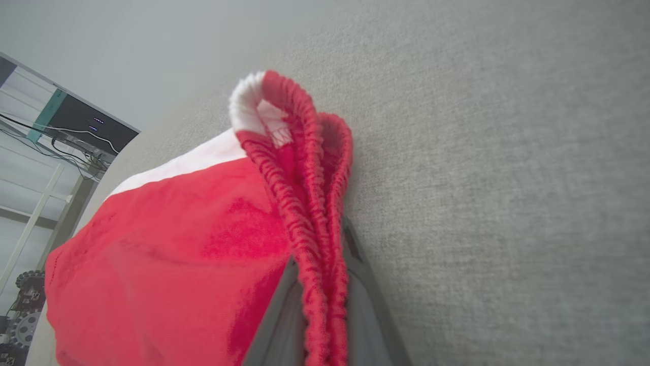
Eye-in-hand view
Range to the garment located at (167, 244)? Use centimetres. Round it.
15 cm
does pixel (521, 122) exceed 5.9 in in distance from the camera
no
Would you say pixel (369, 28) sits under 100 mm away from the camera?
no
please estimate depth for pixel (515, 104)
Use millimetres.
88 mm
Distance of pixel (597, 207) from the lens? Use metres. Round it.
0.06 m
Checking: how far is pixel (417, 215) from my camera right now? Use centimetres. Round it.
9 cm
